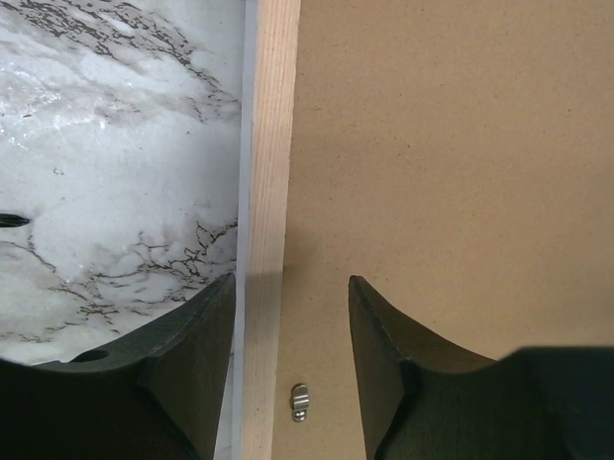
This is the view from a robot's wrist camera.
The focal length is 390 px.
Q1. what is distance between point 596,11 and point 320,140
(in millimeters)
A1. 156mm

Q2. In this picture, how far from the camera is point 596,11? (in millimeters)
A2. 189mm

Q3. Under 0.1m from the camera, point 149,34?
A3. nope

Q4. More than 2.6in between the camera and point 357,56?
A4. yep

